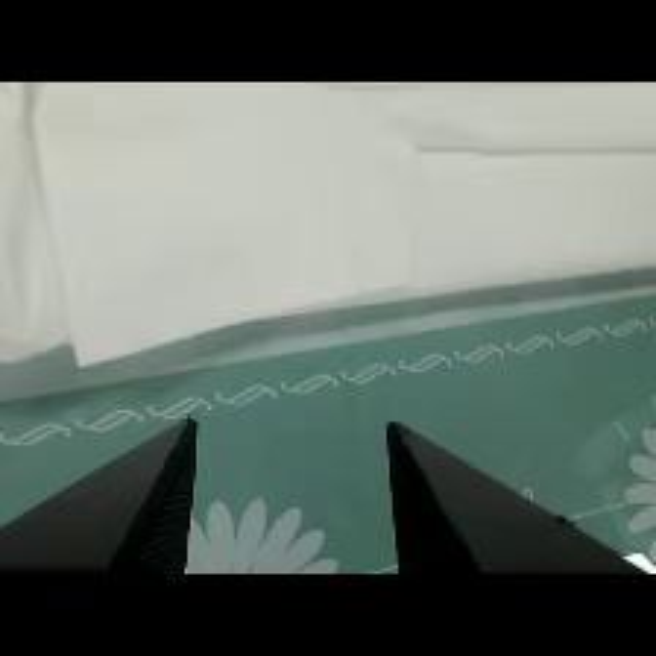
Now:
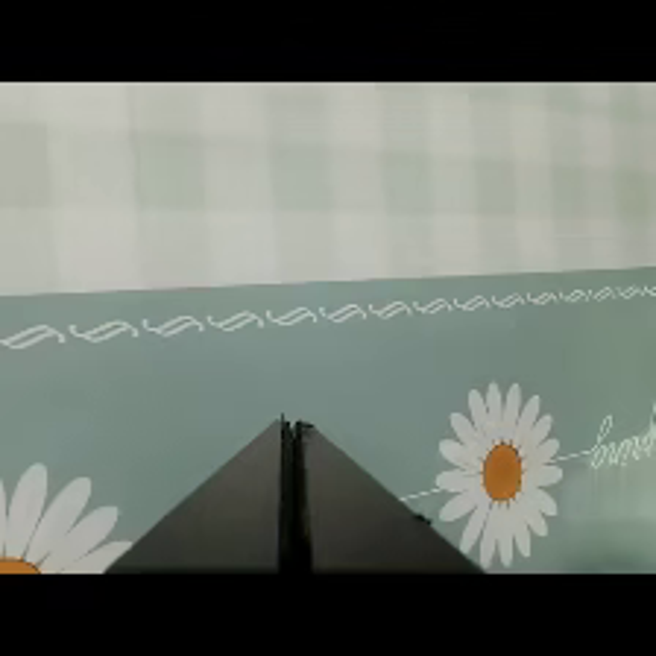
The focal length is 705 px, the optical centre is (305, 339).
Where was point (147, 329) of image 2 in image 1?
[345, 373]
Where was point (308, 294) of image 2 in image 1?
[494, 324]
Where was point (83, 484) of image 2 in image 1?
[295, 512]
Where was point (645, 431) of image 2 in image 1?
out of view
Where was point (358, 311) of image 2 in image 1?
[545, 335]
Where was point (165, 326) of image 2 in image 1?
[360, 369]
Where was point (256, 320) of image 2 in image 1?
[443, 355]
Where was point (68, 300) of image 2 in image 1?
[276, 355]
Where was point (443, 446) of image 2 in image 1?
[634, 460]
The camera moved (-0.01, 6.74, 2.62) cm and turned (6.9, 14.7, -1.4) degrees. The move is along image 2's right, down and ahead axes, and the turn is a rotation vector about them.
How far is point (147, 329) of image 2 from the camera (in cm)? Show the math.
Match in image 1: (345, 373)
Lens distortion: small
With the camera's turn undone = (345, 373) rotated by (-6.9, -14.7, 1.4) degrees = (159, 460)
Shift in y = 460 - 329 = 131 px
Pixels from centre = 460 - 339 = 121 px
Depth = (focal length * move down - pixels from centre * move ahead) / shift = (705 * 6.74 - 121 * 2.62) / 131 = (4751.7 - 317.02) / 131 = 4434.68 / 131 = 33.9 cm
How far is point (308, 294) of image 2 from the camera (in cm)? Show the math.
Match in image 1: (494, 324)
Lens distortion: small
With the camera's turn undone = (494, 324) rotated by (-6.9, -14.7, 1.4) degrees = (308, 411)
Shift in y = 411 - 294 = 117 px
Pixels from centre = 411 - 339 = 72 px
Depth = (focal length * move down - pixels from centre * move ahead) / shift = (705 * 6.74 - 72 * 2.62) / 117 = (4751.7 - 188.64) / 117 = 4563.06 / 117 = 39.0 cm
